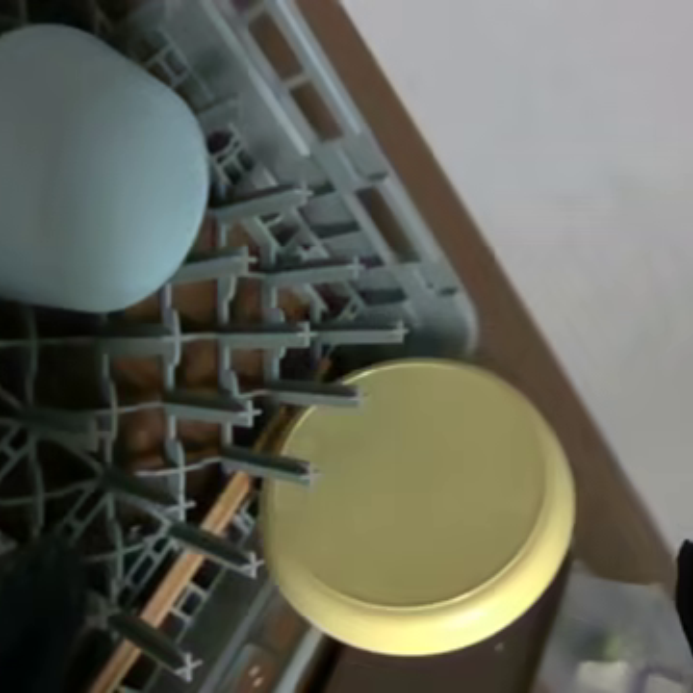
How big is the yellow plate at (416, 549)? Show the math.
True size ≈ 17.2 cm
Edges: (264, 507), (574, 507)
Apparent size = 574 - 264 = 310 px
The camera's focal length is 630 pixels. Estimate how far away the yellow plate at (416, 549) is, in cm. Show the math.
Depth = focal length × true size / apparent size = 630 × 17.2 / 310 = 35.0 cm
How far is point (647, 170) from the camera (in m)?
0.485
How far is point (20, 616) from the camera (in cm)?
8.3
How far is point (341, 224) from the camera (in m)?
0.420
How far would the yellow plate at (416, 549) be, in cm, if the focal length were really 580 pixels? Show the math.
Depth = focal length × true size / apparent size = 580 × 17.2 / 310 = 32.2 cm
